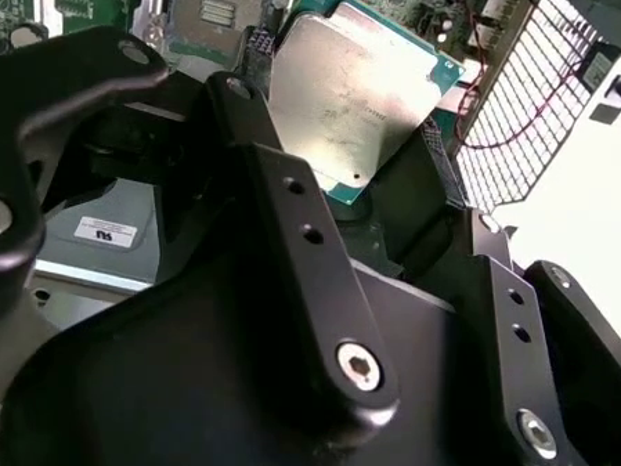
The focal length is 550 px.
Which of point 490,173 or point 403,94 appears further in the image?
point 490,173

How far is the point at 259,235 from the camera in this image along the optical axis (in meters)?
0.082

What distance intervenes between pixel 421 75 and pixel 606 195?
1.118ft

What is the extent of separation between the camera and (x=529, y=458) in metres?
0.071

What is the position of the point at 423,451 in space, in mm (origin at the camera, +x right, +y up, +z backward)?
(15, -28, -72)

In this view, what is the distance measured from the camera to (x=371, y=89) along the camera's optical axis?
149mm

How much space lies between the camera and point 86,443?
5.5 cm

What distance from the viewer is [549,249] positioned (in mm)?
466

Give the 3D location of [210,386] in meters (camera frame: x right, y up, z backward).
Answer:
(-0.012, -0.018, -0.066)

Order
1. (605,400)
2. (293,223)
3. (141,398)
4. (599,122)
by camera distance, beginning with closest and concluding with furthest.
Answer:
(141,398), (293,223), (605,400), (599,122)

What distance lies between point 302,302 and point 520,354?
0.040 metres

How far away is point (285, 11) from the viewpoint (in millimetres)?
318

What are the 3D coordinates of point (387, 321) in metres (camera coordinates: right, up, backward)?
(0.012, -0.014, -0.086)

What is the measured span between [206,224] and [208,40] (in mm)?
264

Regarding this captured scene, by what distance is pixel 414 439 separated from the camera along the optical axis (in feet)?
0.239

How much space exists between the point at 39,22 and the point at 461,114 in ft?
0.878

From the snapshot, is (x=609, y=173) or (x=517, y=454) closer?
(x=517, y=454)

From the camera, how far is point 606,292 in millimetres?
503

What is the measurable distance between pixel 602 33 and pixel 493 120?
83mm

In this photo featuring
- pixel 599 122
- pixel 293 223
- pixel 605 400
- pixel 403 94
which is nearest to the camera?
pixel 293 223

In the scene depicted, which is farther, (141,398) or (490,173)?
(490,173)

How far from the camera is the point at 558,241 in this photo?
18.07 inches

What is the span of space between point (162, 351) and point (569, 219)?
17.29 inches
